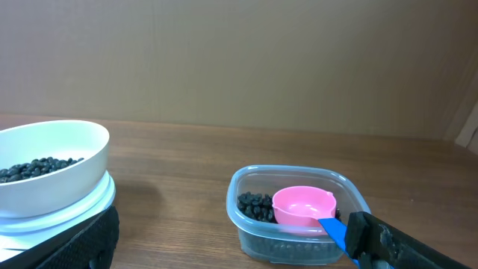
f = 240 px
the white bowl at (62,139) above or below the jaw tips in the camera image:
Above.
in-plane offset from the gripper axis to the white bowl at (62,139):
Left 0.275m, down 0.093m.
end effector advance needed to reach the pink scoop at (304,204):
0.177m.
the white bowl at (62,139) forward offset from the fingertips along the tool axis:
0.265m.
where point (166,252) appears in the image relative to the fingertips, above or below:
Below.
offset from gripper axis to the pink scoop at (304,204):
Right 0.087m, down 0.143m.
